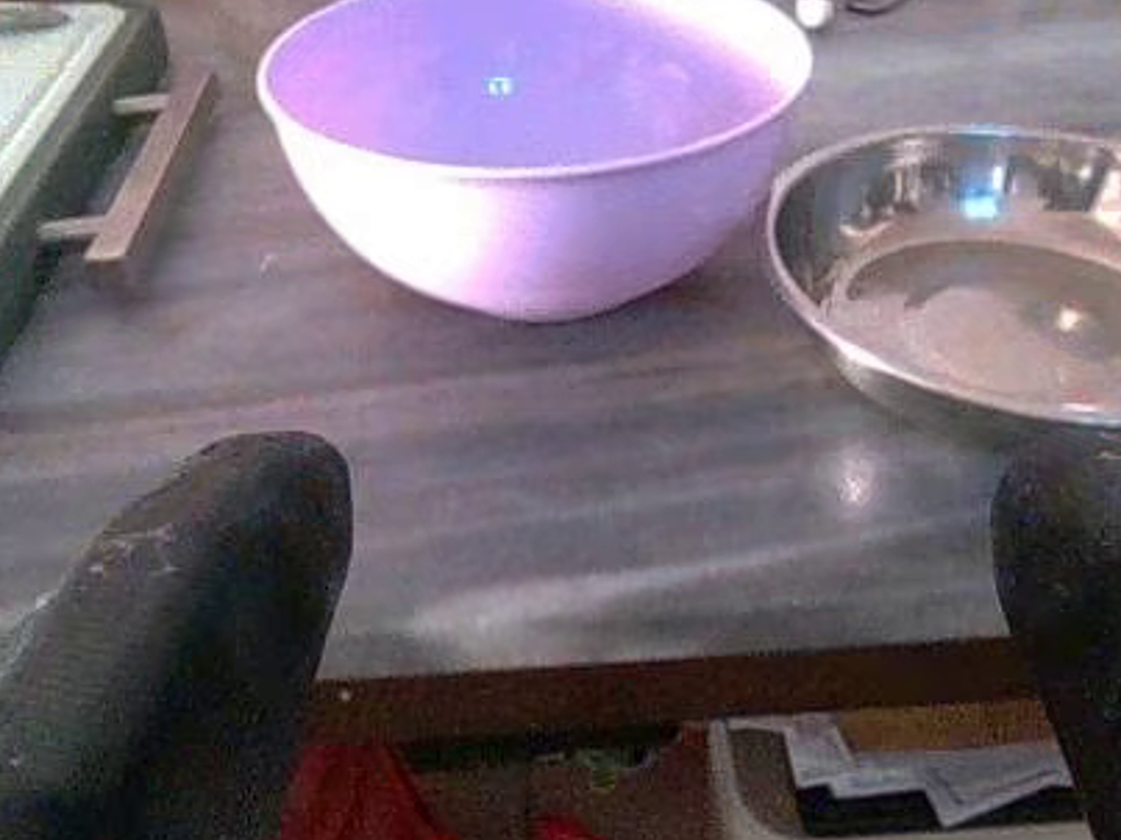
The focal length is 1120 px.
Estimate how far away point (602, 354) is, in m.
0.28
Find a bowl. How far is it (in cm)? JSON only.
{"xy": [532, 143], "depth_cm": 33.3}
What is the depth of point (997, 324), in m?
0.29
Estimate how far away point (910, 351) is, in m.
0.28
